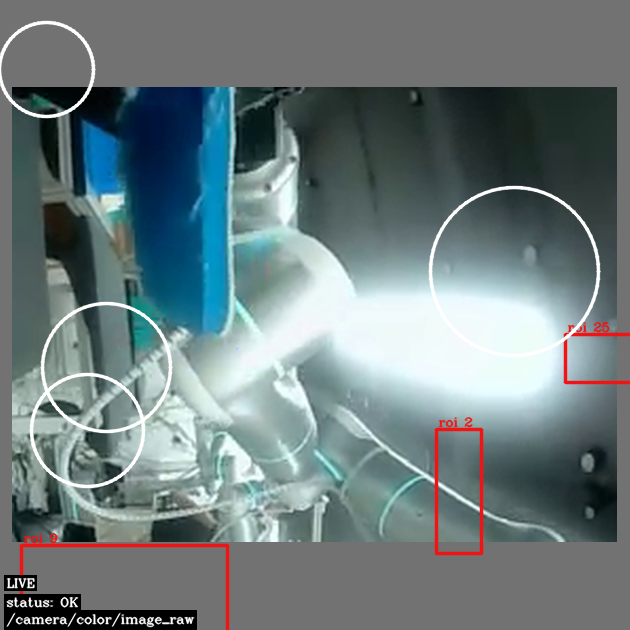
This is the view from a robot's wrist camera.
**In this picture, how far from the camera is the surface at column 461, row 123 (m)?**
About 2.7 m

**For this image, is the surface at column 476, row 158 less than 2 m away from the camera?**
No

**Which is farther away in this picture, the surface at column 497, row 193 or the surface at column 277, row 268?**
The surface at column 497, row 193

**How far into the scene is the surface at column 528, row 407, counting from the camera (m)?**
About 2.4 m

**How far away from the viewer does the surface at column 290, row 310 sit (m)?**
About 0.4 m

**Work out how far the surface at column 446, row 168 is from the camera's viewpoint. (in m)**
About 2.9 m

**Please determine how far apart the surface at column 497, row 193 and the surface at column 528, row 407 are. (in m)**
About 1.2 m

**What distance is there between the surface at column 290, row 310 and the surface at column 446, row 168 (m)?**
About 2.9 m

